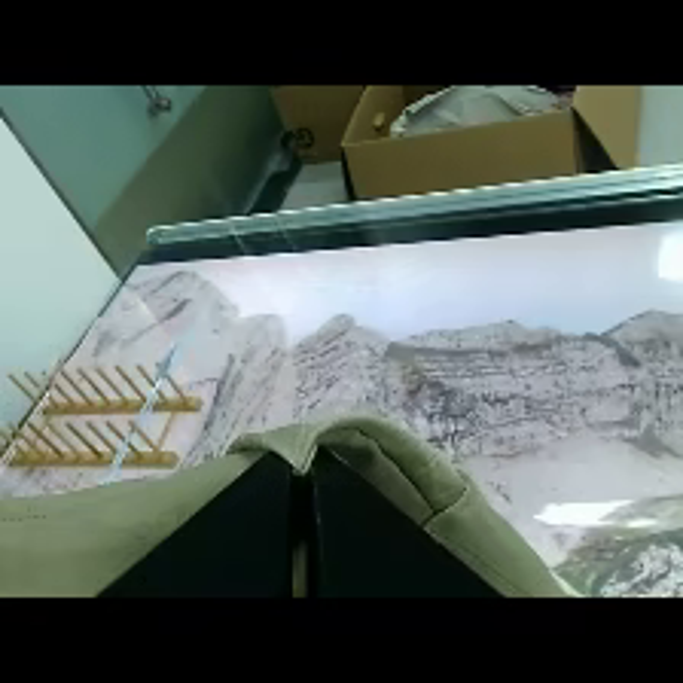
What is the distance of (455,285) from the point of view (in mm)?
1045

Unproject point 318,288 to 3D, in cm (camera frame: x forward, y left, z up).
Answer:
(117.9, -3.8, 15.4)

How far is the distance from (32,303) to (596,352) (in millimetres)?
923

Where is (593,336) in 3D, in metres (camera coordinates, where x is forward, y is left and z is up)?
(0.869, -0.369, 0.052)

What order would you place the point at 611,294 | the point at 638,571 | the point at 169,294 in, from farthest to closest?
1. the point at 169,294
2. the point at 611,294
3. the point at 638,571

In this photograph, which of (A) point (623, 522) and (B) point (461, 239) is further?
(B) point (461, 239)

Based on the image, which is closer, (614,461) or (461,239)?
(614,461)

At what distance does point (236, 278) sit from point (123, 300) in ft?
0.829

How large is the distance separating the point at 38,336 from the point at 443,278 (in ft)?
2.329

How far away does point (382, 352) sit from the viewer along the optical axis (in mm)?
1006

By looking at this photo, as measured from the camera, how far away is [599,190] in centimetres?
103.3

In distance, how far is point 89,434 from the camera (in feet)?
3.719

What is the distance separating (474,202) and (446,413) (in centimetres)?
43.1

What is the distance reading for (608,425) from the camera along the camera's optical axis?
2.556ft

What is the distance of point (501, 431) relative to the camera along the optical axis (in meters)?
0.831

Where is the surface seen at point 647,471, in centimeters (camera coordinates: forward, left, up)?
(72.3, -36.3, -9.5)

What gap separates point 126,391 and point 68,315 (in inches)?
9.49

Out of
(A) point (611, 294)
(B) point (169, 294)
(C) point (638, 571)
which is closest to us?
(C) point (638, 571)

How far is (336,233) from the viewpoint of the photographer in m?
1.269

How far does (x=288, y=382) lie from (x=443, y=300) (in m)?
0.260

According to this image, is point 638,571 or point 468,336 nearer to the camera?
point 638,571

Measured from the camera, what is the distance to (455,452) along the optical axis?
32.95 inches

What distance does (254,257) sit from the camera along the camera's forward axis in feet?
4.315
